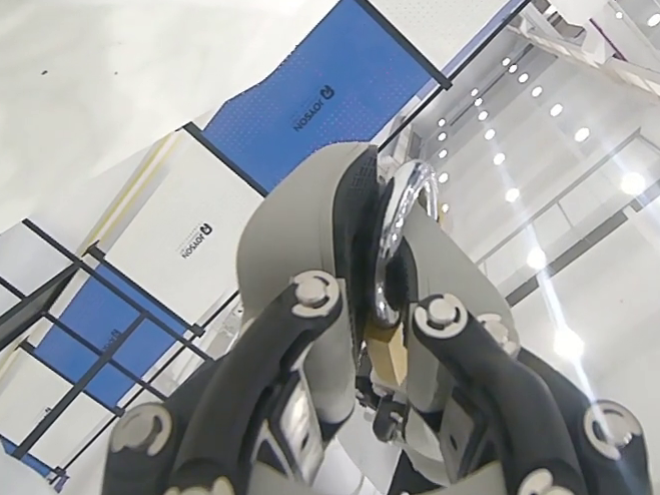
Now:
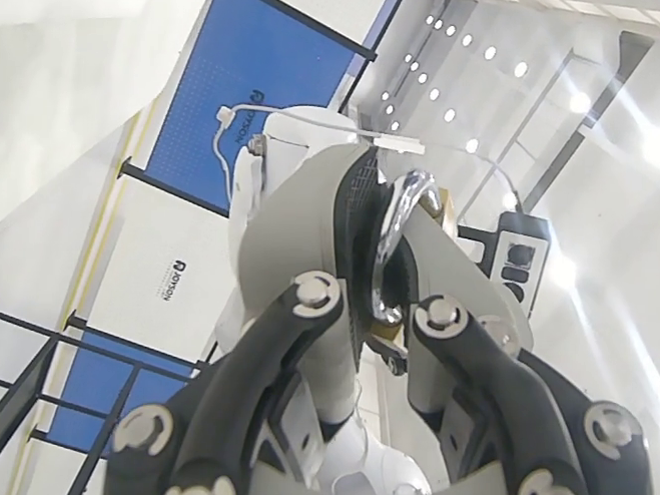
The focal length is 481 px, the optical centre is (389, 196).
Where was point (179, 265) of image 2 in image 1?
[206, 228]
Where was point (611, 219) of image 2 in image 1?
[632, 308]
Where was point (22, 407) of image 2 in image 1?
[26, 320]
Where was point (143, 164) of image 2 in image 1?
[203, 126]
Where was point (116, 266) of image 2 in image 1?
[147, 211]
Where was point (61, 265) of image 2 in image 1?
[99, 196]
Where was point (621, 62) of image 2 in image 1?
out of view
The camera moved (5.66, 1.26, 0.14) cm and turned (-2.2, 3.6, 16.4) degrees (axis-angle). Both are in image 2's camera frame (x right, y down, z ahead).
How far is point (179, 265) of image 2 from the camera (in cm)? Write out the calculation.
In image 1: (206, 228)
Lens distortion: small
Corrected for the turn = (206, 228) rotated by (2.2, -3.6, -16.4) degrees = (186, 266)
Disparity in x = 186 − 179 = 7 px, too small to triangulate
Depth ≈ 398.3 cm
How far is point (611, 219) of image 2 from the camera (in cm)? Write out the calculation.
In image 1: (632, 308)
Lens distortion: small
Corrected for the turn = (632, 308) rotated by (2.2, -3.6, -16.4) degrees = (612, 220)
Disparity in x = 612 − 611 = 1 px, too small to triangulate
Depth ≈ 854.6 cm
